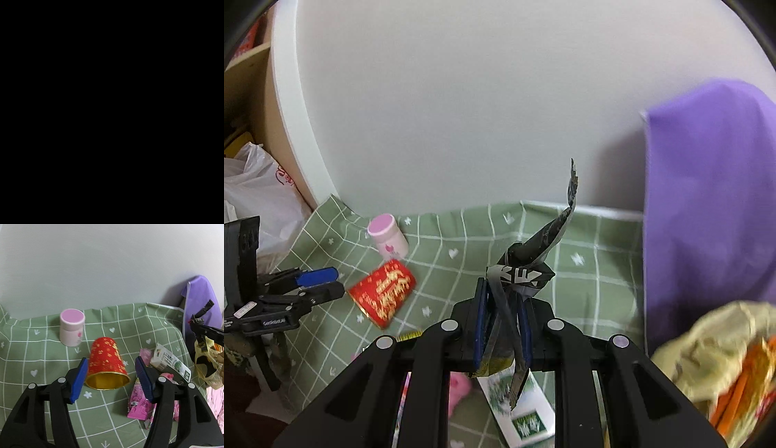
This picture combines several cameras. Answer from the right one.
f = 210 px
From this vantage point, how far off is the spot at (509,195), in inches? 11 inches
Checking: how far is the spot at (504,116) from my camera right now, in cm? 20 centimeters
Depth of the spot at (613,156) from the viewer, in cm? 20 centimeters
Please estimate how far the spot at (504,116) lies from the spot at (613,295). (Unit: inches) 9 inches
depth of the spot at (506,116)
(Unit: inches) 8 inches
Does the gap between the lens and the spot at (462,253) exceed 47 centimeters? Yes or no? No
